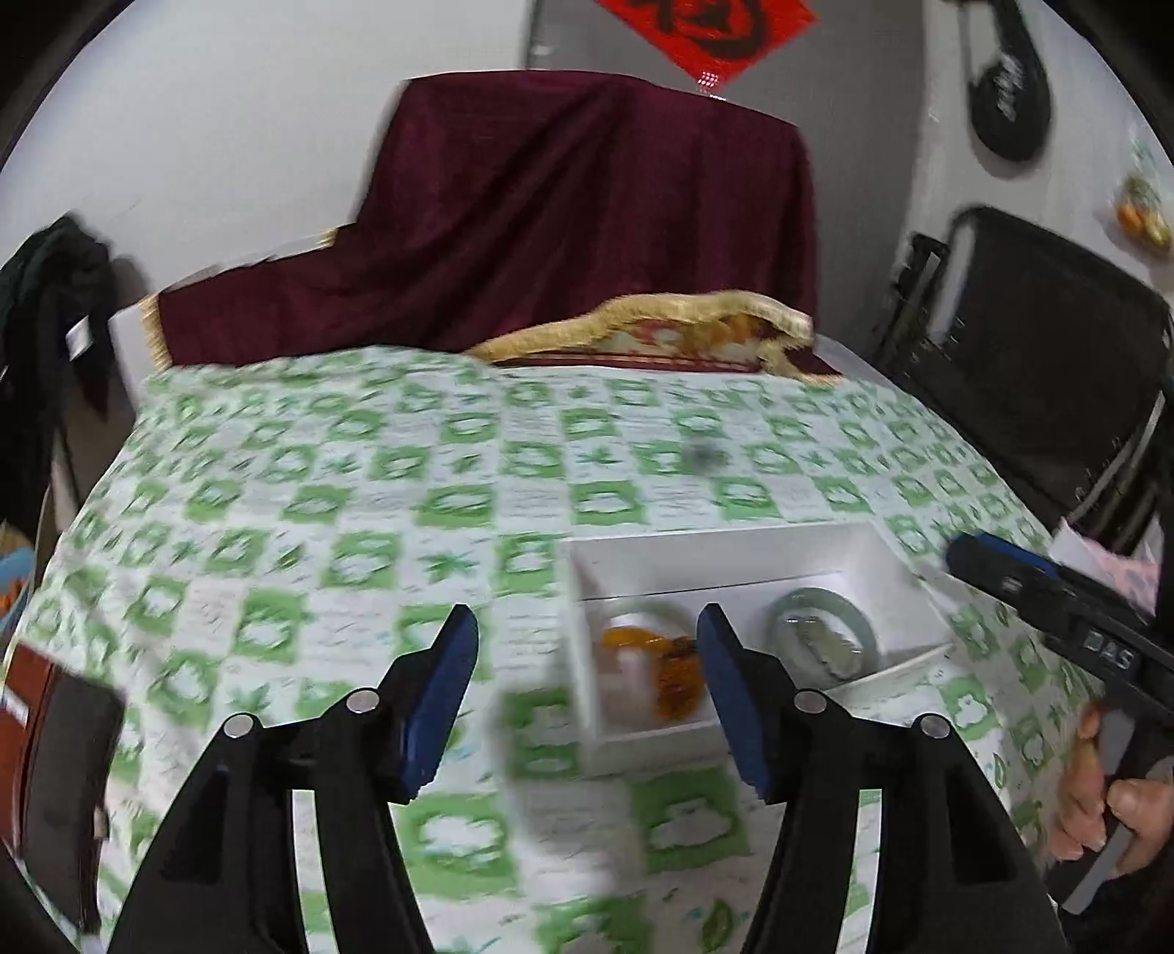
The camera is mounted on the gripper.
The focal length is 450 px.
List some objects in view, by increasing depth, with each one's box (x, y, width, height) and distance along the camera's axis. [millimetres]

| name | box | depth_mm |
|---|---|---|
| white box | [561, 521, 391, 254] | 232 |
| dark red cloth | [159, 71, 657, 294] | 321 |

